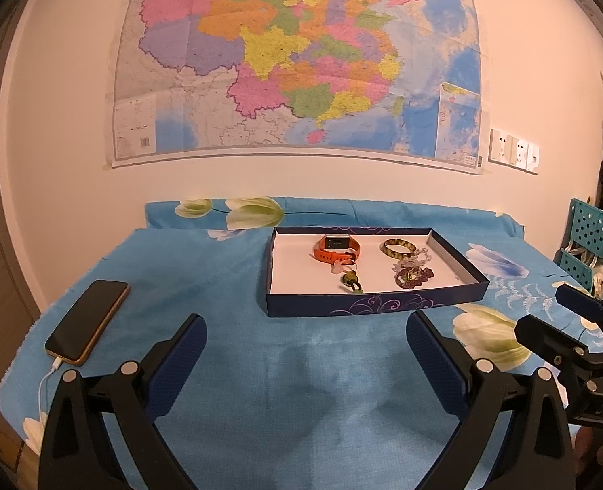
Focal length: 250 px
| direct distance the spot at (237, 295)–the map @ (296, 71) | 426mm |
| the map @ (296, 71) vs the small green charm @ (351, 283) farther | The map |
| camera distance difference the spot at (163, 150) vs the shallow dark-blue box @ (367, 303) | 205mm |
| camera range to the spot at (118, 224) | 532mm |
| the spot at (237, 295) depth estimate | 294mm |
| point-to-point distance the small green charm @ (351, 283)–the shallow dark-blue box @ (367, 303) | 60mm |
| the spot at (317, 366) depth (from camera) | 205mm |
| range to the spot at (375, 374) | 195mm |
